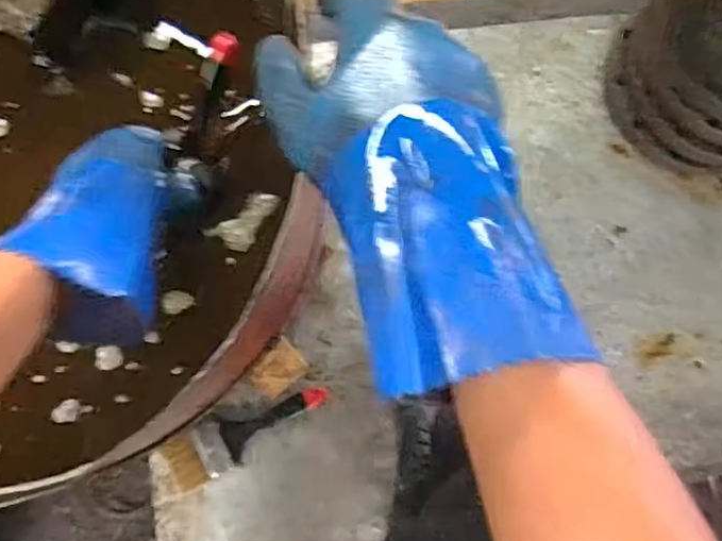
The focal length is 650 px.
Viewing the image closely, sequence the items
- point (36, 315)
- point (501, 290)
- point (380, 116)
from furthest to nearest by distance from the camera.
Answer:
point (36, 315) → point (380, 116) → point (501, 290)

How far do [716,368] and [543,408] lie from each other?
0.788 metres

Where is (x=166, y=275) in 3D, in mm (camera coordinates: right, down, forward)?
(-160, 5, 543)

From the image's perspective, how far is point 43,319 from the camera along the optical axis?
1.299ft

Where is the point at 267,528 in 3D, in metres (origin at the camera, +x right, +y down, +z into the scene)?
(-0.117, 0.324, 0.803)

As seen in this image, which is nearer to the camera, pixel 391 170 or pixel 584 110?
pixel 391 170

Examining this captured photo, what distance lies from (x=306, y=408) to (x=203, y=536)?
0.647 feet

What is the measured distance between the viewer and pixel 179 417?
1.994 ft

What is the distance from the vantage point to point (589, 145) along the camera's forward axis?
0.940 meters

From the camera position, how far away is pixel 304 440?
82.2 centimetres

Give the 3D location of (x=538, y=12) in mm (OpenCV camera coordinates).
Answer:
(254, -367, 950)

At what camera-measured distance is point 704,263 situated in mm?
966

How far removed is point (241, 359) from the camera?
636 mm

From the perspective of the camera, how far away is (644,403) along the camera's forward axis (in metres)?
0.904

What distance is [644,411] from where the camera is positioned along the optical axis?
0.905 m

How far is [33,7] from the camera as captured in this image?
1.649 ft

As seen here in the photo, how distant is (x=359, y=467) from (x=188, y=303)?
14.13 inches

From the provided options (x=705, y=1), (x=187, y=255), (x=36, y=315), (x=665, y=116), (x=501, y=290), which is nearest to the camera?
(x=501, y=290)

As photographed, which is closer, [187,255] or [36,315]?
[36,315]

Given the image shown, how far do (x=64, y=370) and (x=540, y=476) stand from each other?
16.34 inches

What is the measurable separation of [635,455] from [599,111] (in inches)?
30.87

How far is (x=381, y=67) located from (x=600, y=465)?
0.591 ft

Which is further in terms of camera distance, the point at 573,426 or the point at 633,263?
the point at 633,263
